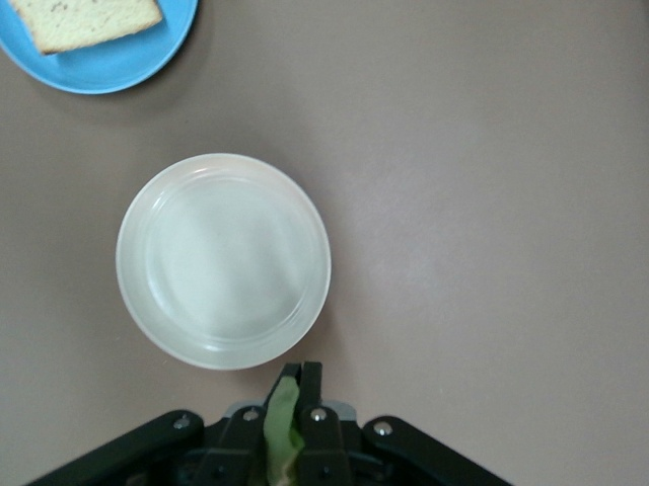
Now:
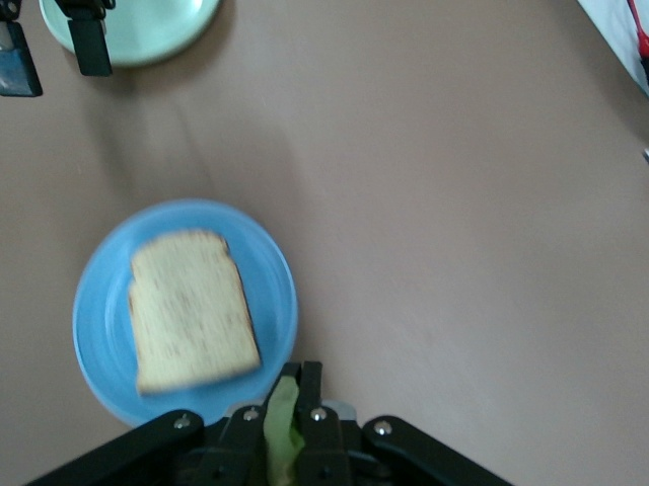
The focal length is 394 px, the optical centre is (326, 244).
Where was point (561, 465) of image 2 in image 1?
[430, 160]
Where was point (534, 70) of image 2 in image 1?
out of view
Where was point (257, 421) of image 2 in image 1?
on the gripper
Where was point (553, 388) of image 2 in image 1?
[438, 94]
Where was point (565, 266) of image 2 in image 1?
out of view
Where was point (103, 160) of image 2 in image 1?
out of view
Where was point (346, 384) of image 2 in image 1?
[247, 73]
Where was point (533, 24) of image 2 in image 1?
out of view
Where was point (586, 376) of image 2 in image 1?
[472, 86]
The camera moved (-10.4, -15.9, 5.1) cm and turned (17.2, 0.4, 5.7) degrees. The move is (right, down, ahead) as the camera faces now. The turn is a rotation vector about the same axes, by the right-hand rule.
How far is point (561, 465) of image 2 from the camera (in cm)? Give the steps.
Match in image 1: (430, 160)
Lens distortion: small
Without the rotation = (430, 160) rotated by (-17.2, -0.4, -5.7) degrees = (422, 270)
Disparity in y = 270 − 465 = -195 px
Pixels from centre = 270 − 244 = 26 px
Depth = (focal length × move down − pixels from centre × move ahead) ÷ disparity = (394 × (-15.9) − 26 × 5.1) ÷ (-195) = (-6264.6 − 132.6) ÷ (-195) = -6397.2 ÷ (-195) = 32.8 cm
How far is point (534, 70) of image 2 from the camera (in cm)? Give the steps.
Match in image 1: out of view, so can't triangulate
Depth by eye ≈ 39.6 cm
